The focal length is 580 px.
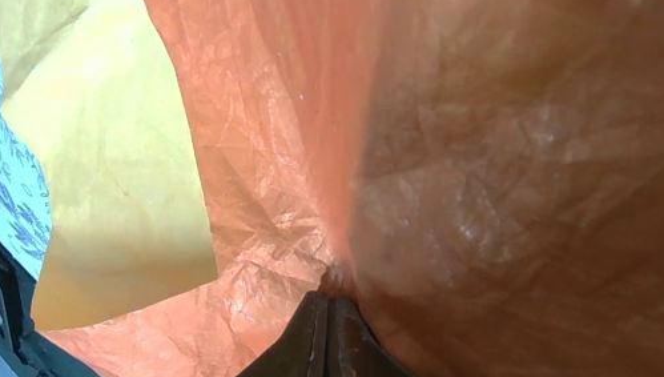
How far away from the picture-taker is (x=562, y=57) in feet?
0.30

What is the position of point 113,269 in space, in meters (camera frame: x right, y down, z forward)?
(-0.075, 0.028, 0.195)

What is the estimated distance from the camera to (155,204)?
0.18m

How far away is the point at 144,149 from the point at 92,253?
2.08 inches

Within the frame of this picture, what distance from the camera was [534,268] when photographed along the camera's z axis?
10.3 cm

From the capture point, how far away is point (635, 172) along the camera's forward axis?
8.9 centimetres

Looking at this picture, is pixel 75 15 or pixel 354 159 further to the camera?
pixel 75 15

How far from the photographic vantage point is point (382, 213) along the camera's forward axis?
0.12 metres

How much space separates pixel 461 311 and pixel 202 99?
0.08 metres

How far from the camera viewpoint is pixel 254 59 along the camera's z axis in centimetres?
13.6

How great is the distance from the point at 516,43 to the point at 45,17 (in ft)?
0.50

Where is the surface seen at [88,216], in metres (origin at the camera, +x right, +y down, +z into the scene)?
(-0.084, 0.010, 0.199)

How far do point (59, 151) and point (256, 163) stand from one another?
0.09 meters

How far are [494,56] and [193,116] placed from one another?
0.09m

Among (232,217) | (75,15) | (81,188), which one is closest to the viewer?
(232,217)

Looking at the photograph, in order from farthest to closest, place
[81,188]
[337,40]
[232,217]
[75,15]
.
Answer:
1. [81,188]
2. [75,15]
3. [232,217]
4. [337,40]

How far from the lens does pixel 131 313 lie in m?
0.19

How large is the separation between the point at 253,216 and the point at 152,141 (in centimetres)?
4.5

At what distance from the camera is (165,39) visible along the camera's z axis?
15.2 centimetres

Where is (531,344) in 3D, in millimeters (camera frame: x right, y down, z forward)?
(39, 30, 110)

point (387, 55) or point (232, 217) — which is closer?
point (387, 55)

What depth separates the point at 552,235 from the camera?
99 mm

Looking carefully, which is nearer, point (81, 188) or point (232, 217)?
point (232, 217)
